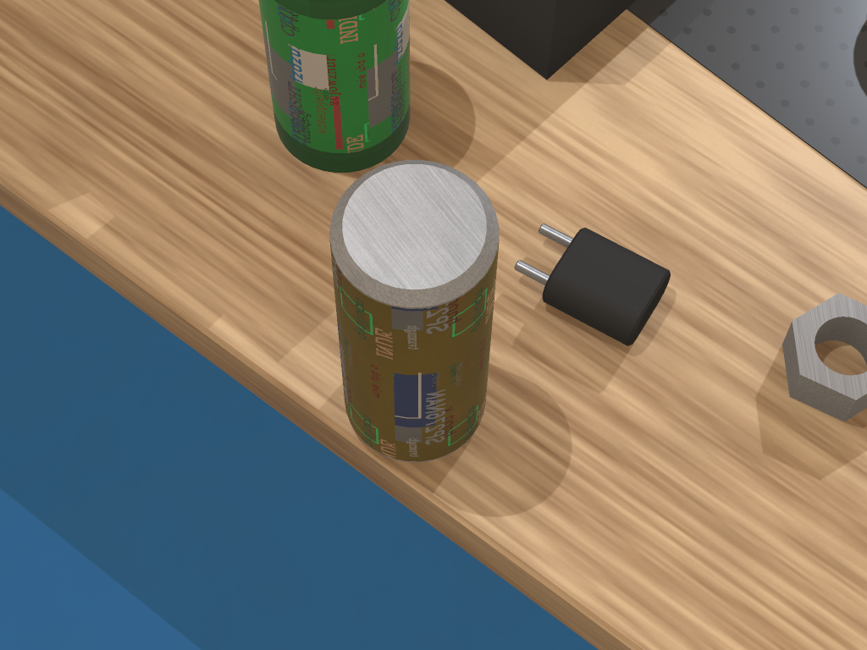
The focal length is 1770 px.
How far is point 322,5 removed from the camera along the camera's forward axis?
617mm

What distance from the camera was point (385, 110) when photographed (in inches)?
27.09

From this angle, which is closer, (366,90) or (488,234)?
(488,234)

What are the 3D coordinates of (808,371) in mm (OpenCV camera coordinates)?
(138, 17, 655)

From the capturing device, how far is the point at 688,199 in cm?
71.2

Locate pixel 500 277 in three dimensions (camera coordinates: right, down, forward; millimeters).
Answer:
(26, -19, 695)

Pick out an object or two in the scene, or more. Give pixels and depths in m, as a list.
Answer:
- can (414, 306): 0.543 m
- plug (601, 283): 0.672 m

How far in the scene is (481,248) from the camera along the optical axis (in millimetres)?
548

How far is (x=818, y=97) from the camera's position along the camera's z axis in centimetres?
73.3

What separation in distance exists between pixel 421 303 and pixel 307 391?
0.462ft

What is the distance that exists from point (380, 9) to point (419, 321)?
13.6 cm

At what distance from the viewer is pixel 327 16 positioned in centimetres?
62.2

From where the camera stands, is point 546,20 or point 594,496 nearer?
point 594,496

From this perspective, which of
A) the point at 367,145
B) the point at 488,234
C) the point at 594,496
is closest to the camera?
the point at 488,234

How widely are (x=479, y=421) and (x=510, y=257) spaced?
7.5 centimetres

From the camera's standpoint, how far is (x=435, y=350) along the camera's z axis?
0.572 meters

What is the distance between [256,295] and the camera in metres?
0.691

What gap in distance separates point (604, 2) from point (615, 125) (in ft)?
0.166
